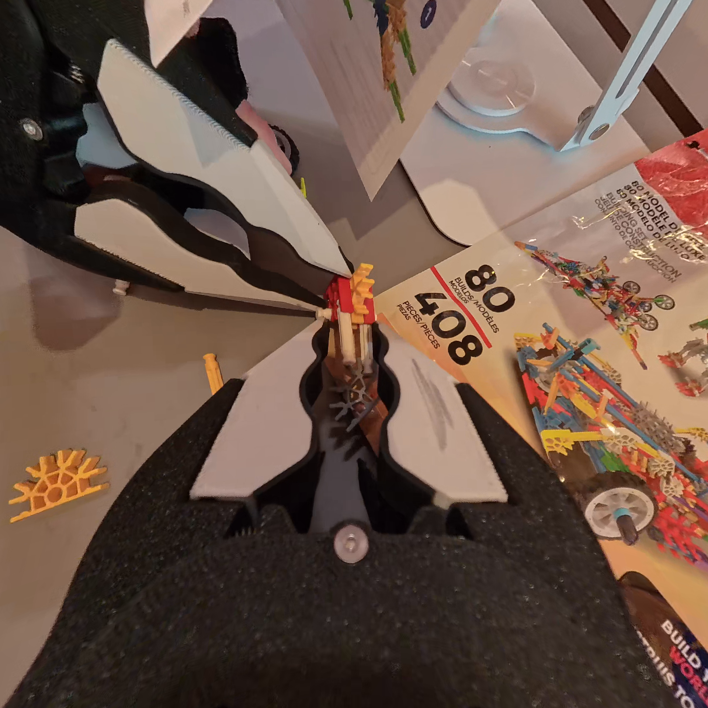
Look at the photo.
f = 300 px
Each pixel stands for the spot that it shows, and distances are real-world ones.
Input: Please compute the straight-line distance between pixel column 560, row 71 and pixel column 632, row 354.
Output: 219 millimetres
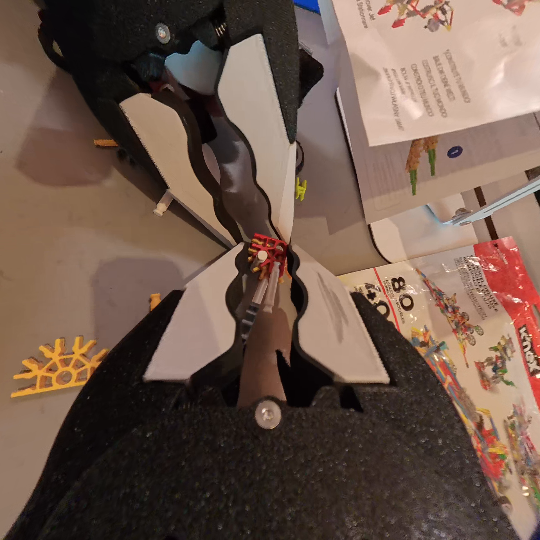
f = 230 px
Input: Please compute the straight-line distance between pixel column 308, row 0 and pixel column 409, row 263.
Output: 335 millimetres
